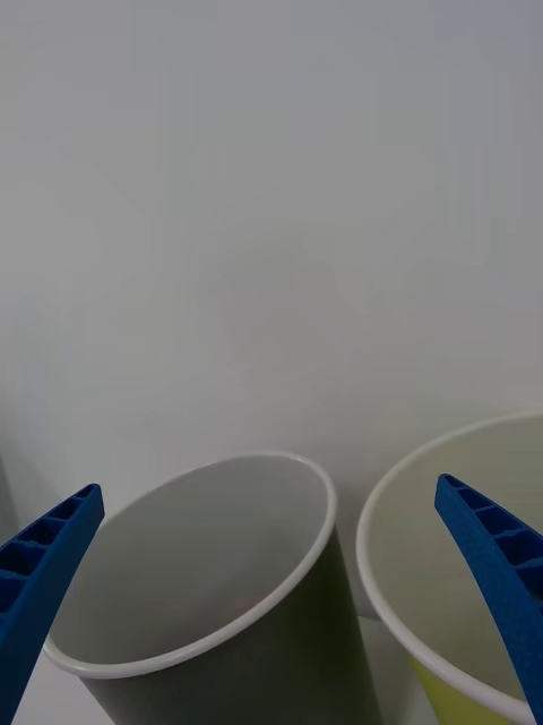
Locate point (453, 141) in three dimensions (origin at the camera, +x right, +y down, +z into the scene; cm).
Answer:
(12.0, -14.6, 28.9)

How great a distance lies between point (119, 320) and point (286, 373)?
234 millimetres

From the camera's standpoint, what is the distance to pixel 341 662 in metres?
0.265

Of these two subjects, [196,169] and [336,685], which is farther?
[196,169]

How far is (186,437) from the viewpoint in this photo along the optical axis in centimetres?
53.1

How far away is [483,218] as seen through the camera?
29.3 centimetres

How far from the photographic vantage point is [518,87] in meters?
0.263

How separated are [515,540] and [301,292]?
11.56 inches

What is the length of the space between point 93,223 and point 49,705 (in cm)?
54.4

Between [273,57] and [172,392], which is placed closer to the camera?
[273,57]

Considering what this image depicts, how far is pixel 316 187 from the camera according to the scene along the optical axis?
0.346m

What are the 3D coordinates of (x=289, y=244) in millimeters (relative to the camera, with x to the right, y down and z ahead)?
(16, -100, 373)

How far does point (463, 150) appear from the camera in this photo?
0.287m

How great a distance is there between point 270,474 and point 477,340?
190mm

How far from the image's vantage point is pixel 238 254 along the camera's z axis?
15.96 inches

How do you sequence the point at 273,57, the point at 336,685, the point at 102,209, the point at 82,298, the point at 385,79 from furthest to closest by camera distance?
the point at 82,298 > the point at 102,209 > the point at 273,57 > the point at 385,79 > the point at 336,685

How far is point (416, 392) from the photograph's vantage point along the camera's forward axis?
0.356m

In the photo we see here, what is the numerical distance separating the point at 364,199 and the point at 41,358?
0.536 metres

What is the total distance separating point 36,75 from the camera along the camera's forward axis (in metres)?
0.468

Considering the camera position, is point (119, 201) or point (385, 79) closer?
point (385, 79)

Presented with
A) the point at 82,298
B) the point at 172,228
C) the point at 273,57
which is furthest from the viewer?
the point at 82,298

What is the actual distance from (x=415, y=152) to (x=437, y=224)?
5.1cm

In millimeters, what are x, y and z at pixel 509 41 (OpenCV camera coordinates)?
(141, -189, 259)
